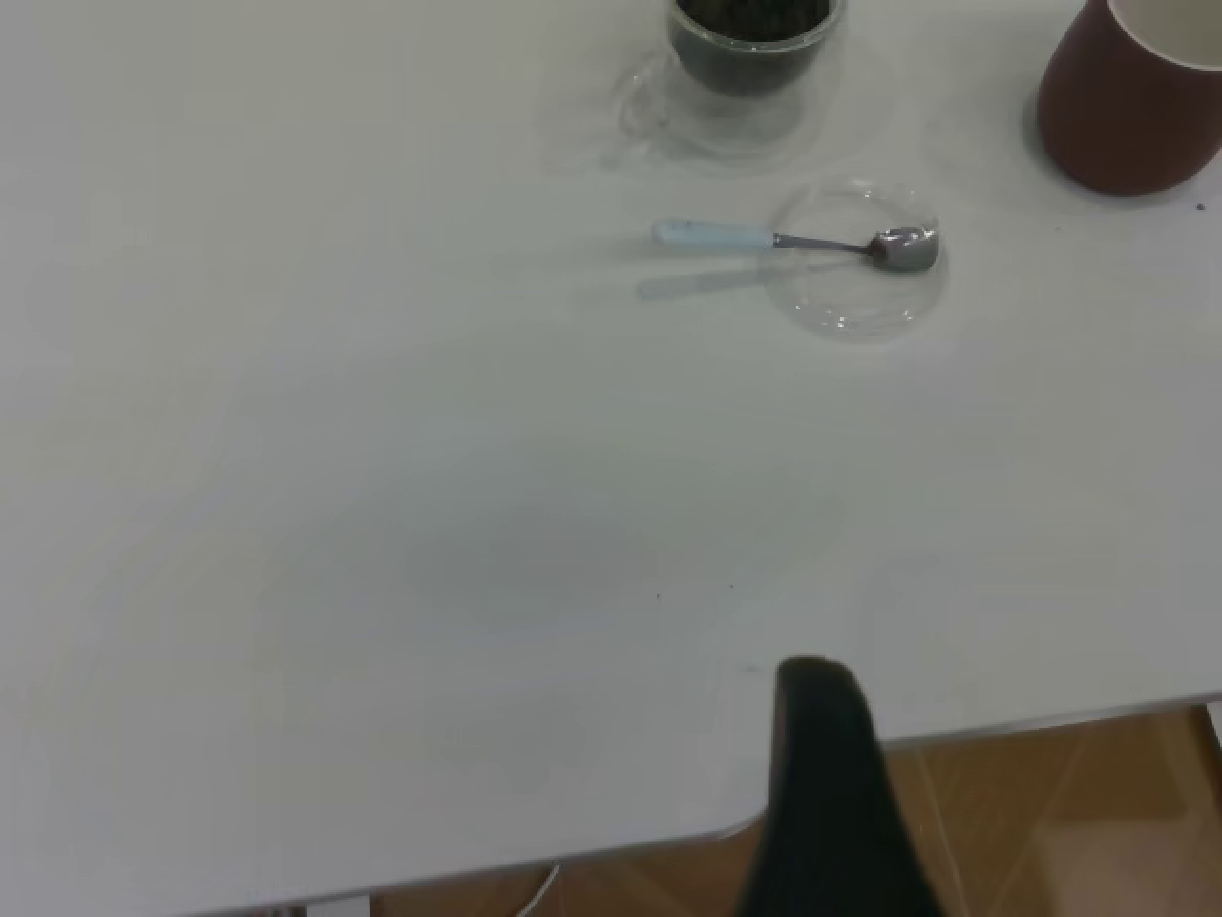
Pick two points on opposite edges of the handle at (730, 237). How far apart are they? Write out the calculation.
True size ≈ 5.7 cm
Edge pixels: (653, 231), (773, 241)
Size in the image = √((773 - 653)² + (241 - 231)²) = 120 px
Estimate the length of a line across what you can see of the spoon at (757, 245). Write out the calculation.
True size ≈ 13.2 cm
Edge pixels: (657, 242), (937, 251)
Size in the image = √((937 - 657)² + (251 - 242)²) = 280 px
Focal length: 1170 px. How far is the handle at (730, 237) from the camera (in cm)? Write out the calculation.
Depth = focal length · true size / size in the image = 1170 · 5.7 / 120 = 55.6 cm
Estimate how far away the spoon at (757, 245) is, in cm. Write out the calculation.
Depth = focal length · true size / size in the image = 1170 · 13.2 / 280 = 55.2 cm
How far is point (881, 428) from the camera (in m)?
0.520
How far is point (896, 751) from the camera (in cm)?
47.0
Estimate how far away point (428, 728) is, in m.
0.457
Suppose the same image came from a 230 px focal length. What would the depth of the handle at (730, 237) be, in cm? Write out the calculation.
Depth = focal length · true size / size in the image = 230 · 5.7 / 120 = 10.9 cm
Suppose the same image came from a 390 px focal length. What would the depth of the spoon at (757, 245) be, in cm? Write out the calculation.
Depth = focal length · true size / size in the image = 390 · 13.2 / 280 = 18.4 cm
